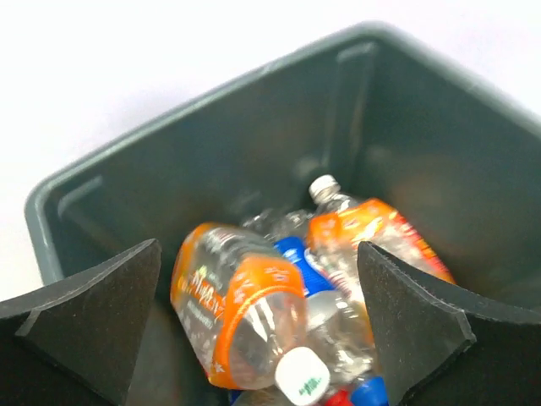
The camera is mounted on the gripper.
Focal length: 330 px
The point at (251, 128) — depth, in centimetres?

29.3 cm.

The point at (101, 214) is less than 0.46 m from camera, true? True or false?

True.

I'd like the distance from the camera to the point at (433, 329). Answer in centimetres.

7.9 cm.

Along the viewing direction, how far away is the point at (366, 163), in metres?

0.387 m.

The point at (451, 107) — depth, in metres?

0.264 m.

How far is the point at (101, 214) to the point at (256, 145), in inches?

5.7 in.

